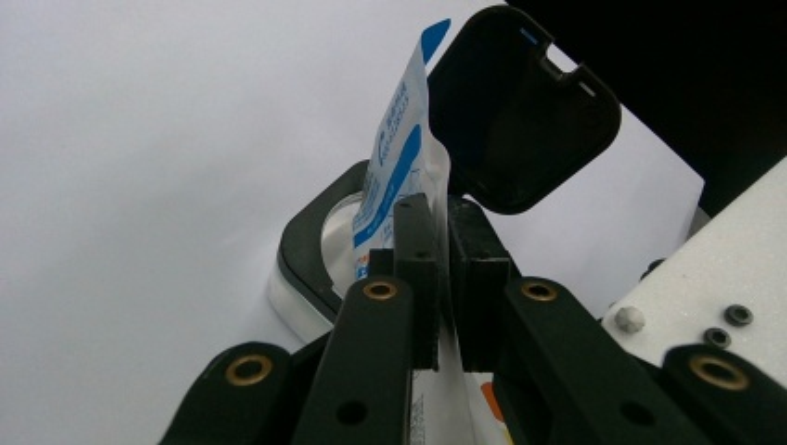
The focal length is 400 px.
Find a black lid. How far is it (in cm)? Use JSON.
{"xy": [522, 115], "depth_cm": 16.3}
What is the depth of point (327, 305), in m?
0.158
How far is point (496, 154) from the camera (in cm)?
17.7
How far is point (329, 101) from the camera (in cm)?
30.1
